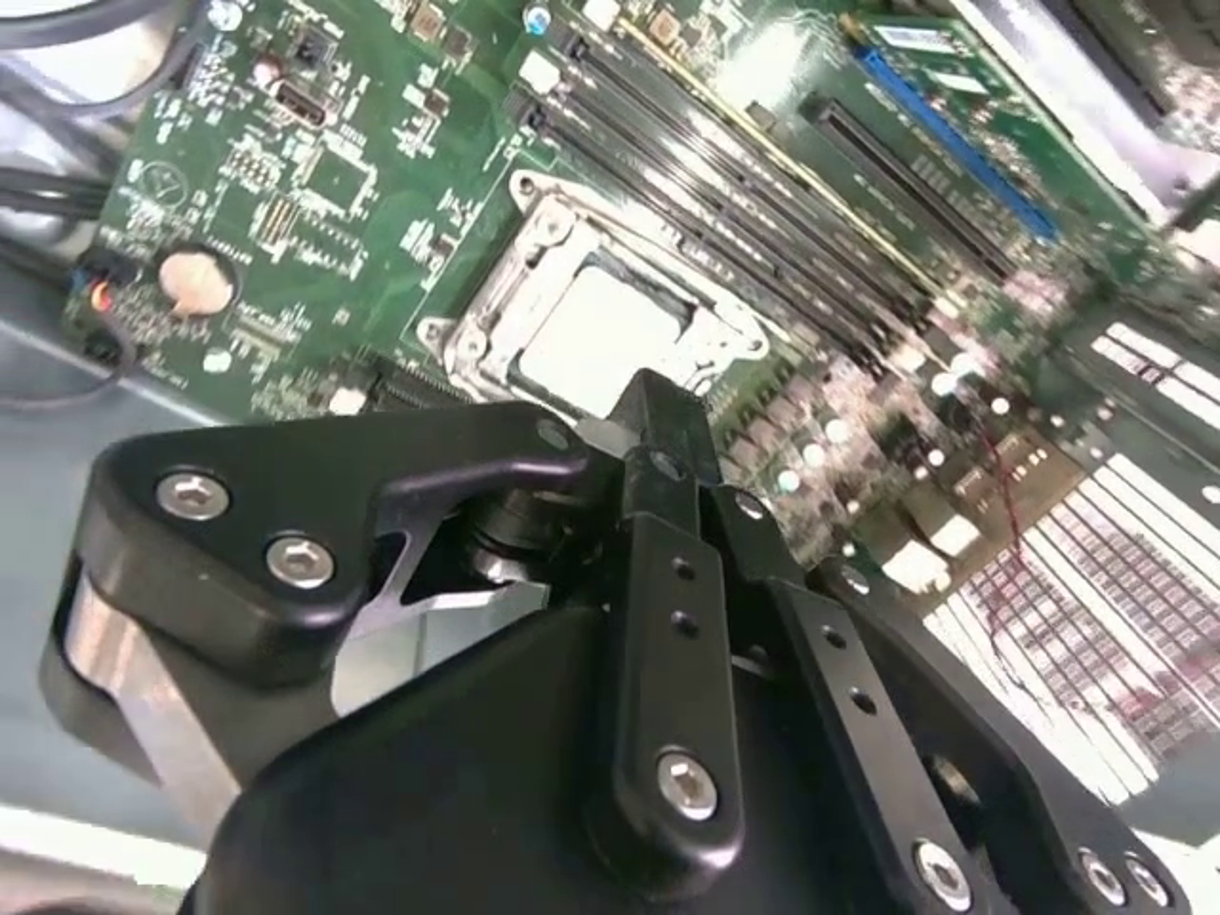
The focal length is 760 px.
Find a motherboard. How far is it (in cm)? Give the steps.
Position in the image: (811, 210)
Edges: (149, 108), (1057, 329)
Size in pixels = √((1057 − 149)² + (329 − 108)²) = 935 px
Actual size ≈ 30.3 cm
Distance from the camera = focal length × actual size / size in pixels = 760 × 30.3 / 935 = 24.6 cm
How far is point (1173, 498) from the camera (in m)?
0.237
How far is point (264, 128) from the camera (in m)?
0.211
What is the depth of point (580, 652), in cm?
8.4
